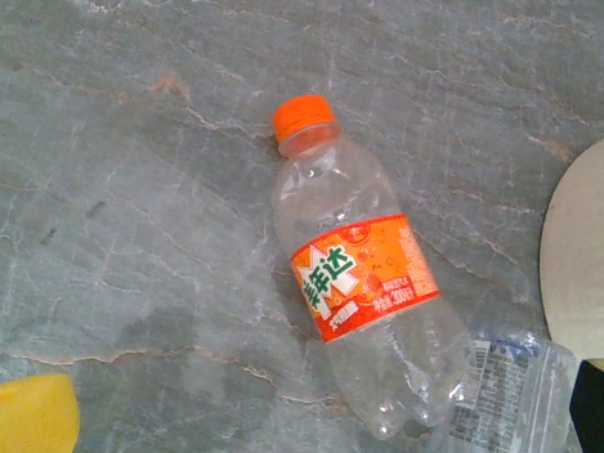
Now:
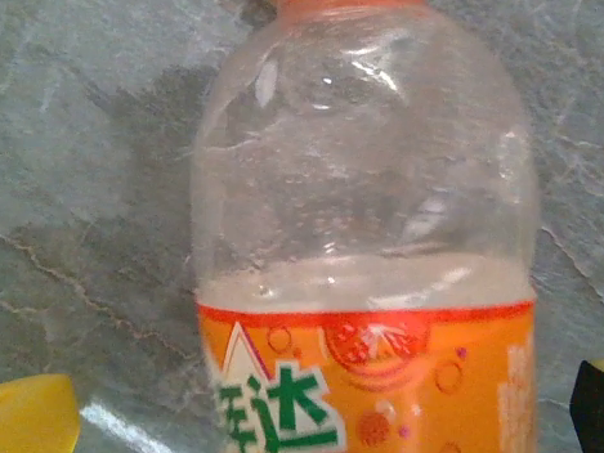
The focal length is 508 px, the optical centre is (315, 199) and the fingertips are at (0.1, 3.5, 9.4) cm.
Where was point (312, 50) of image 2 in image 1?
[305, 163]
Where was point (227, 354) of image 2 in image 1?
[310, 259]
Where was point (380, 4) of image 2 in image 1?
[322, 143]
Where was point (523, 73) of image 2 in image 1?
[387, 163]
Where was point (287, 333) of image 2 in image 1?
[327, 238]
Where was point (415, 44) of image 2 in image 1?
[335, 150]
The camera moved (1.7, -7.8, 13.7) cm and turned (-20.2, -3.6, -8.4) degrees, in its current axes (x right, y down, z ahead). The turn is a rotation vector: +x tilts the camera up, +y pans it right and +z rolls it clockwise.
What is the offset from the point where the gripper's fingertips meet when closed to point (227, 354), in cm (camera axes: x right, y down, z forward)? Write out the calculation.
In image 1: (310, 259)
Lens distortion: small
With the camera's turn undone = (310, 259) rotated by (20.2, 3.6, 8.4) degrees = (347, 79)
Parallax in y = 79 − 354 = -275 px
Pixels from centre = 79 − 199 = -120 px
Depth = (focal length × move down − pixels from centre × move ahead) / parallax = (508 × (-7.8) − (-120) × 13.7) / (-275) = (-3962.4 − (-1644)) / (-275) = -2318.4 / (-275) = 8.4 cm
Right of the camera = (x − centre x) × depth / focal length = (227 − 315) × 8.4 / 508 = -1.5 cm
Down from the camera = (y − centre y) × depth / focal length = (354 − 199) × 8.4 / 508 = 2.6 cm
From the fingertips = (right, down, depth) − fingertips = (-1.5, 2.6, 8.4) − (0.1, 3.5, 9.4) = (-1.6, -0.9, -1.0) cm
Between the fingers? maybe
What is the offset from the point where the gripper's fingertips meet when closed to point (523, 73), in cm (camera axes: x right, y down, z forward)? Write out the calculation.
In image 1: (387, 163)
Lens distortion: small
With the camera's turn undone = (387, 163) rotated by (20.2, 3.6, 8.4) degrees = (447, -16)
Parallax in y = -16 − 73 = -89 px
Pixels from centre = -16 − 199 = -215 px
Depth = (focal length × move down − pixels from centre × move ahead) / parallax = (508 × (-7.8) − (-215) × 13.7) / (-89) = (-3962.4 − (-2945.5)) / (-89) = -1016.9 / (-89) = 11.4 cm
Right of the camera = (x − centre x) × depth / focal length = (523 − 315) × 11.4 / 508 = 4.7 cm
Down from the camera = (y − centre y) × depth / focal length = (73 − 199) × 11.4 / 508 = -2.8 cm
From the fingertips = (right, down, depth) − fingertips = (4.7, -2.8, 11.4) − (0.1, 3.5, 9.4) = (4.6, -6.3, 2.0) cm
Between the fingers? no
